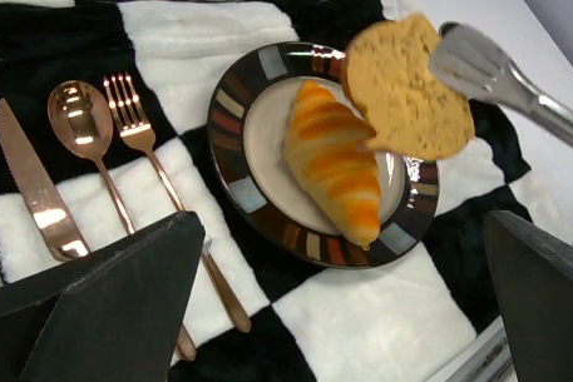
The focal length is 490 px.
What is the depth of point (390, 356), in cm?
38.2
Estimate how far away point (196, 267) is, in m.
0.143
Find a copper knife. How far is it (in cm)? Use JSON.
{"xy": [59, 229], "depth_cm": 30.3}
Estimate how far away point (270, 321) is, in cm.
34.8
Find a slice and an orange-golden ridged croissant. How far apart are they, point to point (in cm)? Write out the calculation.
Slice: at (421, 119), depth ≈ 35.8 cm
Orange-golden ridged croissant: at (337, 173), depth ≈ 38.7 cm
Gap across the image ≈ 7.4 cm
Depth gap = 38.7 − 35.8 = 2.9 cm
Distance = √(gap across the image² + depth gap²) = √(7.4² + 2.9²) = 7.9 cm
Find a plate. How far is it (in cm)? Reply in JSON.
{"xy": [253, 94], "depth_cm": 42.0}
